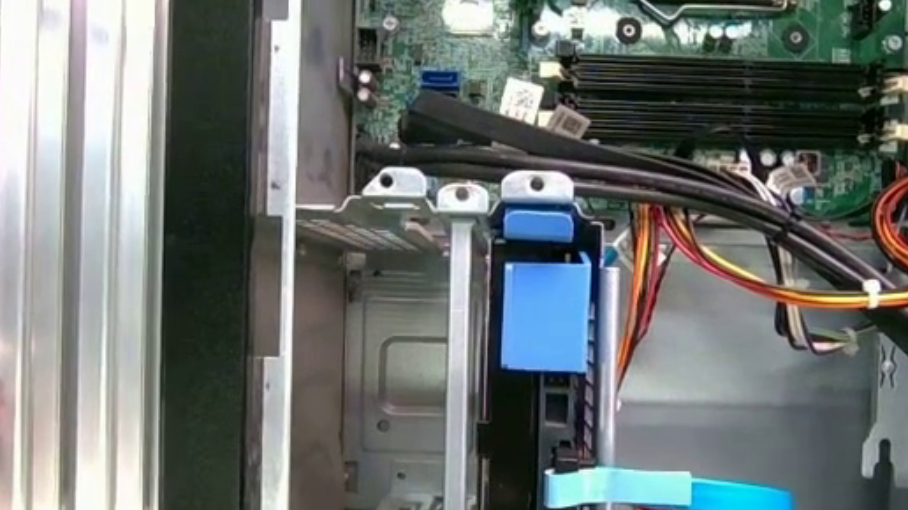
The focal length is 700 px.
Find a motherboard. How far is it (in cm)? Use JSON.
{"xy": [629, 16], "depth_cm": 30.8}
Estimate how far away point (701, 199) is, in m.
0.246
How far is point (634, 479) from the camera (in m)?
0.163
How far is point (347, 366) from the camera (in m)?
0.319
